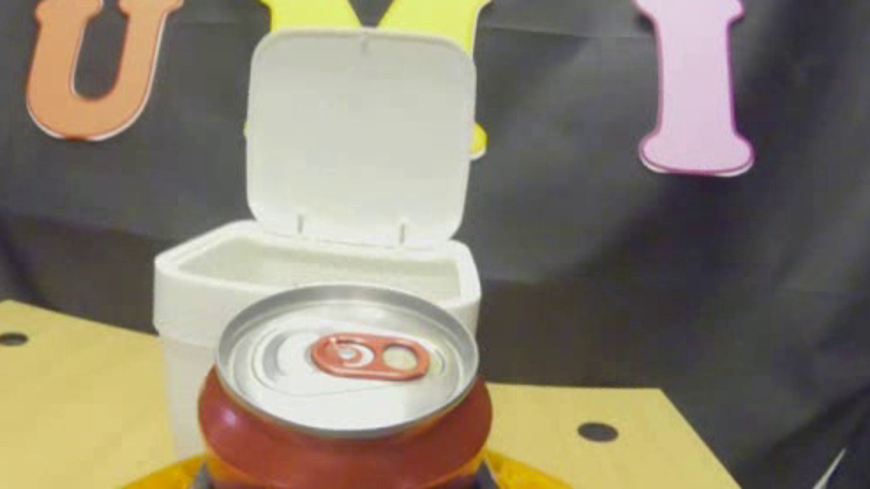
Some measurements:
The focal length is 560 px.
Prompt: Would the white lid at (359, 97) go between two walls 29 centimetres apart?
A: No B: Yes
Response: B: Yes

Prompt: Identify whichever of the white lid at (359, 97) and the red can at (343, 401) lies farther from the camera.
A: the white lid B: the red can
Response: A: the white lid

